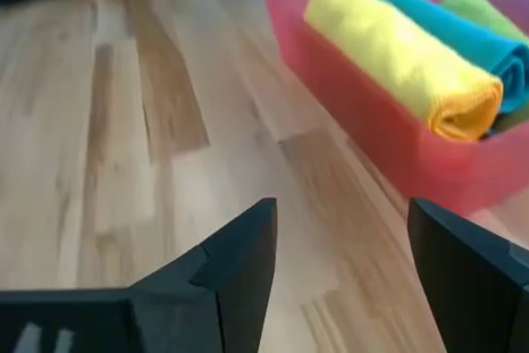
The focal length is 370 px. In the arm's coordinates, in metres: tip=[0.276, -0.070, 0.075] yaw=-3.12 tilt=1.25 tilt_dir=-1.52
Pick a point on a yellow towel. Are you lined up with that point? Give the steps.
Yellow towel: at (445, 90)
Going straight down, the gripper lands at: (350, 336)
Gap right in the image ~ 0.054 m
Gap up in the image ~ 0.078 m
Image right, in the arm's axes = (cos(yaw), sin(yaw)) = (cos(-3.12), sin(-3.12)) = (-1.000, -0.022)
Image up, in the arm's axes = (-sin(yaw), cos(yaw)) = (0.022, -1.000)
Move = gap right * image right + gap up * image up = 0.054 * (-1.000, -0.022) + 0.078 * (0.022, -1.000) = (-0.052, -0.079) m
New position = tip + move = (0.276, -0.070) + (-0.052, -0.079) = (0.224, -0.149) m
Length of the move = sqrt((-0.052)**2 + (-0.079)**2) = 0.095 m
Lined up (within 0.02 m)? 0.095 >= 0.02, so no
